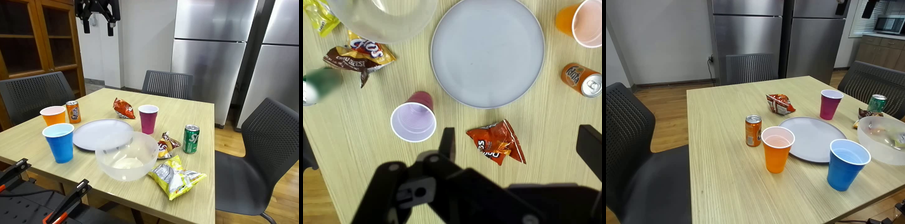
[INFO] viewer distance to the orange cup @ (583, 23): 47.8 cm
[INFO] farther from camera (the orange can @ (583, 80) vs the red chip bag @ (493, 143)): the red chip bag
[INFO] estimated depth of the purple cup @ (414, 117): 55.5 cm
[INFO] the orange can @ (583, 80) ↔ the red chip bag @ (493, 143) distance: 25.4 cm
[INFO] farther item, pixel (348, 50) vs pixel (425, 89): pixel (425, 89)
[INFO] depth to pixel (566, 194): 8.8 cm
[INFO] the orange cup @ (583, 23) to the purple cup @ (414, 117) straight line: 44.0 cm
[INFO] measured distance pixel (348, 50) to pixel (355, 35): 3.5 cm
